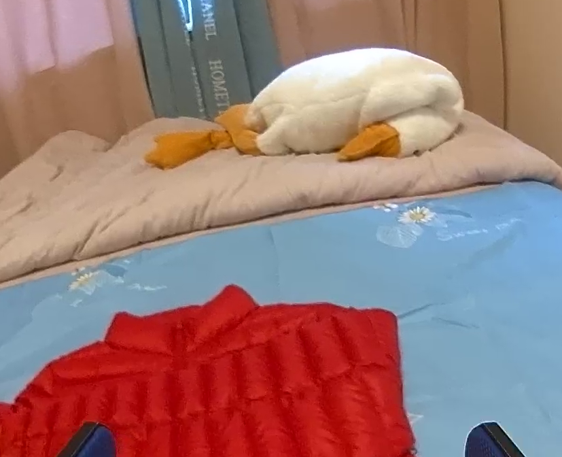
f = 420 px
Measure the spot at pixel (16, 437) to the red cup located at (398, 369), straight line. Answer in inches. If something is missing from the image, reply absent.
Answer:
absent
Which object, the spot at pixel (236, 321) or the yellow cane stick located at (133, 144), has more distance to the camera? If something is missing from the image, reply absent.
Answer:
absent
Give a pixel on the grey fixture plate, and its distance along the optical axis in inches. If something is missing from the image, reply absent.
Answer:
absent
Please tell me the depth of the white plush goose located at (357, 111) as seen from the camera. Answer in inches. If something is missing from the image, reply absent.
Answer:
around 32.5 inches
